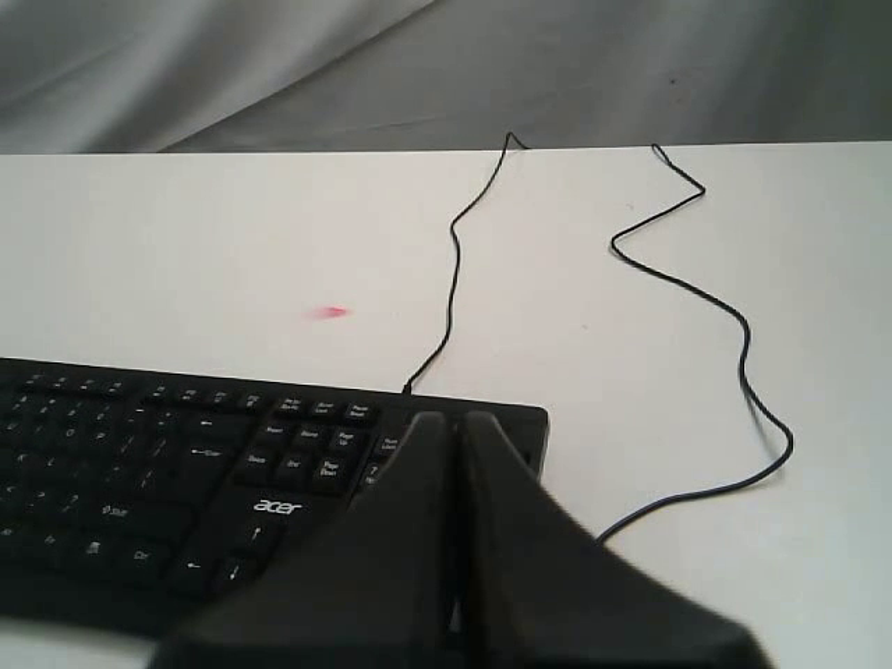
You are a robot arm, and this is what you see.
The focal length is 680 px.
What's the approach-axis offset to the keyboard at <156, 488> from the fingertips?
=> 0.170 metres.
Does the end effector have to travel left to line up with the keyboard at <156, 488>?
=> Yes.
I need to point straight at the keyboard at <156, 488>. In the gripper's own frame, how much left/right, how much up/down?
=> Left 0.133 metres, down 0.116 metres.
